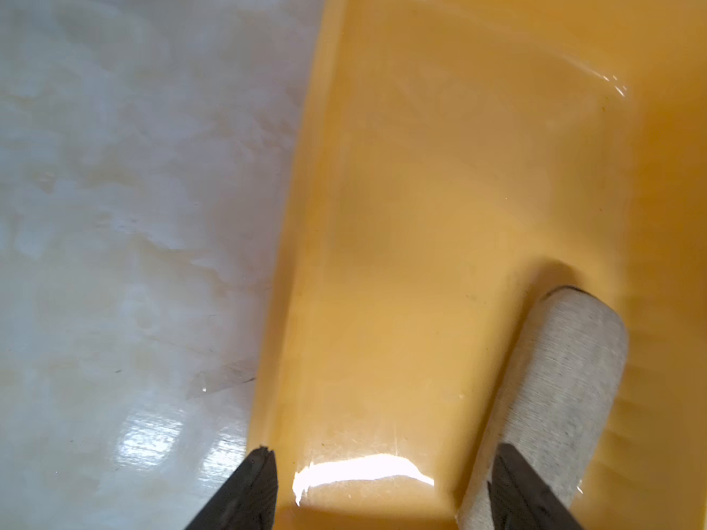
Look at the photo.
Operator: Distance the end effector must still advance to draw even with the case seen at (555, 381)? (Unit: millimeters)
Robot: 91mm.
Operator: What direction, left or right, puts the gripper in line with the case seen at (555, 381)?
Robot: Right.
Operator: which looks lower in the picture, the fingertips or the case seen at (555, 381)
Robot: The fingertips.
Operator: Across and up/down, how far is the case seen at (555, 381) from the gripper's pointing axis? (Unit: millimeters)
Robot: Right 101mm; down 57mm.
